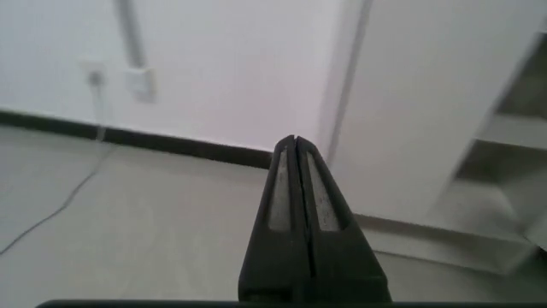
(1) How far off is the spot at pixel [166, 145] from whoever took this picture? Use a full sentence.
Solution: The estimated depth of the spot at pixel [166, 145] from the camera is 83.4 cm.
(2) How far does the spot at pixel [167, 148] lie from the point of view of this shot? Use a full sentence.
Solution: The depth of the spot at pixel [167, 148] is 83.9 cm.
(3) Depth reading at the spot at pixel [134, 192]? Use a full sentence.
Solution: By my estimate, the spot at pixel [134, 192] is 73.6 cm from the camera.
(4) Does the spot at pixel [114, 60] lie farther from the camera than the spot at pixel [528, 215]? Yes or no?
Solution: yes
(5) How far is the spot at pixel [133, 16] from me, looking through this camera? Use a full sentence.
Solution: From the lens, the spot at pixel [133, 16] is about 64.9 cm away.
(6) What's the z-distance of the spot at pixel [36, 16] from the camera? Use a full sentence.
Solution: The camera depth at the spot at pixel [36, 16] is 68.8 cm.
